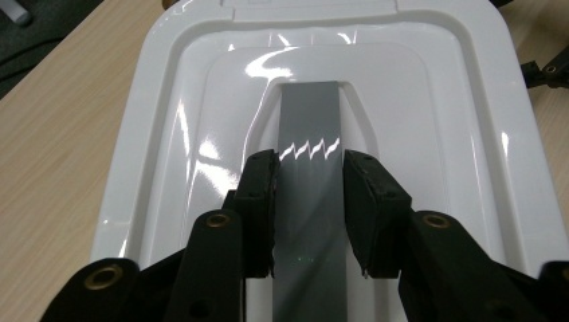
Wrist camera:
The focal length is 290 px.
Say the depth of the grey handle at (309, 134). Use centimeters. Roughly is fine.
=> approximately 10 centimeters
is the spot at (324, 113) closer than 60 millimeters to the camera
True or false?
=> false
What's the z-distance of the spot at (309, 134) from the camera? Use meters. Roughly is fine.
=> approximately 0.10 meters
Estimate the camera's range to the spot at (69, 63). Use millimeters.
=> approximately 324 millimeters
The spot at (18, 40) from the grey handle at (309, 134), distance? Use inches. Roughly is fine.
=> approximately 66 inches
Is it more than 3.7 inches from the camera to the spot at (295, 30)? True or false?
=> true
